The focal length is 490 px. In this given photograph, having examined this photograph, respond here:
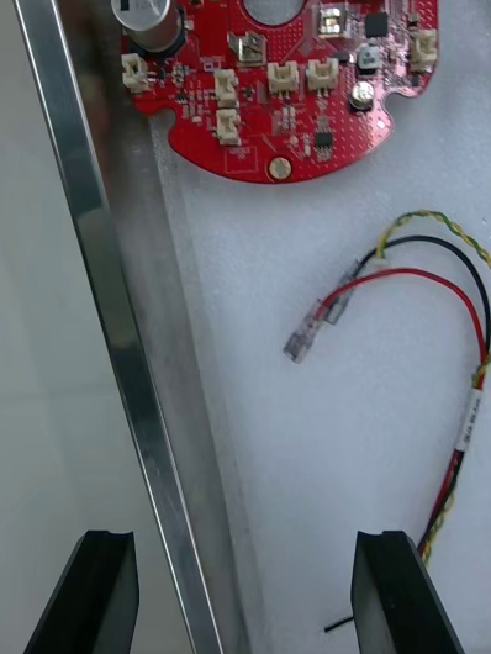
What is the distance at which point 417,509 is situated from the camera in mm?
187

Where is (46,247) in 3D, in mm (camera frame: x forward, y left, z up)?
(174, 71, 29)

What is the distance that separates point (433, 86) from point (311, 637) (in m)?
0.216

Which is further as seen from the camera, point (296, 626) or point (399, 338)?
point (296, 626)

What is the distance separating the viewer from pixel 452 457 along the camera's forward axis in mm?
178

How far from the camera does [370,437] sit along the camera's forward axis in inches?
7.11

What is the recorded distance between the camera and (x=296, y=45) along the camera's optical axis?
0.134 m

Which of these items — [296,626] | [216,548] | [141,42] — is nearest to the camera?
[141,42]

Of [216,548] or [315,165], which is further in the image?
[216,548]

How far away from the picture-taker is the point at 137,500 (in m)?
0.201

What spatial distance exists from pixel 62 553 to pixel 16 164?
0.527 ft

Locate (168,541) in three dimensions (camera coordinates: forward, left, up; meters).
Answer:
(0.169, 0.026, -0.073)

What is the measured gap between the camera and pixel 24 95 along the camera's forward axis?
15.9 centimetres

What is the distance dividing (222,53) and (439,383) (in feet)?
0.424

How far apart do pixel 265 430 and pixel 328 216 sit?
0.266 ft

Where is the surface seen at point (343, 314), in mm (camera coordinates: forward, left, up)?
(168, -34, 5)

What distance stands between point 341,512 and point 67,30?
0.184 m

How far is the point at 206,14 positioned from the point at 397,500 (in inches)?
7.01

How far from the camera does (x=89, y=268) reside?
0.469ft

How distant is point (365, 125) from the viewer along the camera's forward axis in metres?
0.136

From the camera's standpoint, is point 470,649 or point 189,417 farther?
point 470,649

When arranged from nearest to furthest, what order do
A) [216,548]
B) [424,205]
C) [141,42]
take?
1. [141,42]
2. [424,205]
3. [216,548]

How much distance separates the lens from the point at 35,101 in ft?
0.525
